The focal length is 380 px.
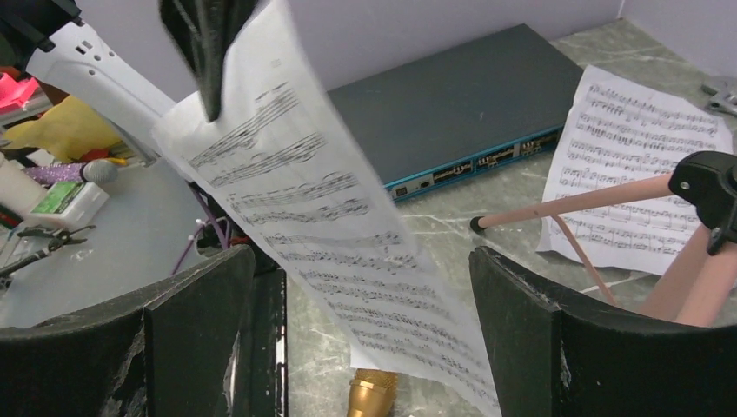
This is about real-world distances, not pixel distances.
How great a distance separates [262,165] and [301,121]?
5.1 cm

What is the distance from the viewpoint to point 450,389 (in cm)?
39.4

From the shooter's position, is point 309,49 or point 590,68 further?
point 309,49

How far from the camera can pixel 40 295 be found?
61.3cm

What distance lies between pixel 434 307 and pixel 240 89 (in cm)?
15.4

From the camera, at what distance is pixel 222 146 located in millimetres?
222

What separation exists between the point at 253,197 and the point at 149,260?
0.475 m

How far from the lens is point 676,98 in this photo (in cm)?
52.9

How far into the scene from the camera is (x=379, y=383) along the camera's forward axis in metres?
0.373

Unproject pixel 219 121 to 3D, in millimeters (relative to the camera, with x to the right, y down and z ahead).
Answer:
(-87, -48, 209)

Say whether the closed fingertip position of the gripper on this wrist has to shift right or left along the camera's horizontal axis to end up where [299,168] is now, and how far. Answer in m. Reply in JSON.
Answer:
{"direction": "left", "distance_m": 0.033}

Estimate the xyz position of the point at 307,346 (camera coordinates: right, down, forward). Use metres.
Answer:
(-0.083, 0.170, 0.459)

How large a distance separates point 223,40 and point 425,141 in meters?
0.417

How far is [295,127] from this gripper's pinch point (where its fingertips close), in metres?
0.069

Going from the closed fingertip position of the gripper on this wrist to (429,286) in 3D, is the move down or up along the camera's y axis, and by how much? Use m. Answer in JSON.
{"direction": "down", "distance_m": 0.024}

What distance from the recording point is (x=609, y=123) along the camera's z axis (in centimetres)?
53.1

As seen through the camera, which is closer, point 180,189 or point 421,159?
point 421,159

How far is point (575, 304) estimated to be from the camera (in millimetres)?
85

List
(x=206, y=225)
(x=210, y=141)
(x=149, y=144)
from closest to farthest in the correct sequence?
(x=210, y=141) < (x=149, y=144) < (x=206, y=225)

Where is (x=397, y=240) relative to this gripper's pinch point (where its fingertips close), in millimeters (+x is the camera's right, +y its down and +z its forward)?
(17, -2, 43)

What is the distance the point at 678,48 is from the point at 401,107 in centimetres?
48.4

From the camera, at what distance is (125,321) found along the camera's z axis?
0.248 feet

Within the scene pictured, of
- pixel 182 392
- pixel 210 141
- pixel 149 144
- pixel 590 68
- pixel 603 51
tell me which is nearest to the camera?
pixel 182 392

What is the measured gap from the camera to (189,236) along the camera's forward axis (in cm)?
61.7

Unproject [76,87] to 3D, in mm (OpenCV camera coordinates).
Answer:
(-306, -123, 382)

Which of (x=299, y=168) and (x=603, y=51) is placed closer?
(x=299, y=168)

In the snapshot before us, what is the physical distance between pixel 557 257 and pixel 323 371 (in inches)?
12.24
